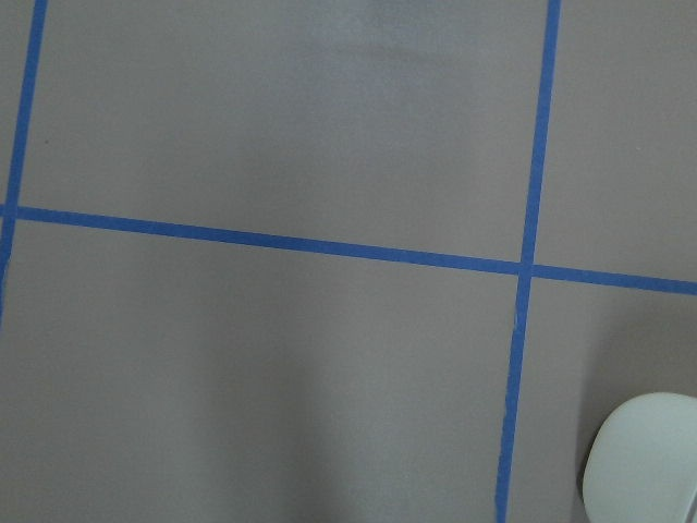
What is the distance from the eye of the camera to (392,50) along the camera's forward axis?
0.393m

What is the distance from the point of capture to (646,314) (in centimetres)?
38.9

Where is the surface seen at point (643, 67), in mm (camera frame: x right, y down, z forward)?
(230, -151, 393)

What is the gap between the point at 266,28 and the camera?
393 millimetres

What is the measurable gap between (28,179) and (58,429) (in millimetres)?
195

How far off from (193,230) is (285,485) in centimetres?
20.8

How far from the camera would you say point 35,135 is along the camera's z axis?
15.37 inches

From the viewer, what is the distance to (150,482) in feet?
1.264

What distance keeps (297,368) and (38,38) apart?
0.328 metres

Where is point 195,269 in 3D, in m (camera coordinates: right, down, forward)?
(-0.119, 0.008, 0.389)

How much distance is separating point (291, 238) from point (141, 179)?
0.125 meters

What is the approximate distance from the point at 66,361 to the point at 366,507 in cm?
25.6

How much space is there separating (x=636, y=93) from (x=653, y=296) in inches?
6.28

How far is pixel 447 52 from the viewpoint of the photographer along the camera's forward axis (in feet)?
1.289

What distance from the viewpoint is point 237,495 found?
15.17 inches

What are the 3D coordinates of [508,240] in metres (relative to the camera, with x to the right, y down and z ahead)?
(0.122, -0.015, 0.390)

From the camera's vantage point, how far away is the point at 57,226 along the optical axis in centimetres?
38.9

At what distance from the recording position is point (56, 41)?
15.43 inches
